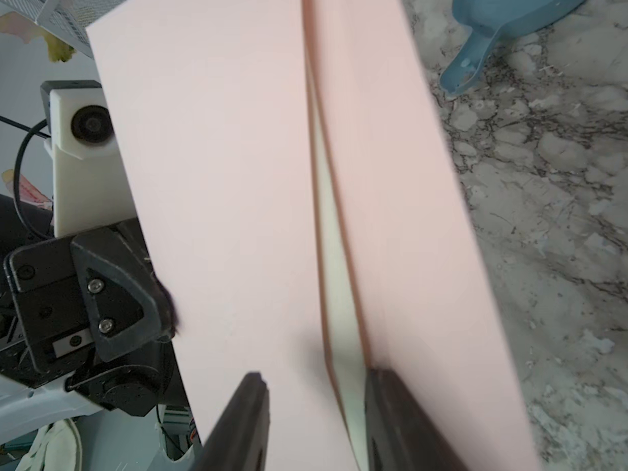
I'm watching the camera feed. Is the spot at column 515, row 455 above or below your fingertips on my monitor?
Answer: Below.
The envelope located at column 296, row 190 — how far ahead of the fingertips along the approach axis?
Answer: 1.4 centimetres.
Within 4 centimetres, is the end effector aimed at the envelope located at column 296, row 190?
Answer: No.
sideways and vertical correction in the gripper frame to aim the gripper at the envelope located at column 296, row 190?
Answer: Left 0.3 centimetres / up 5.2 centimetres.
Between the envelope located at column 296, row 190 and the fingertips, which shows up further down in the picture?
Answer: The fingertips.
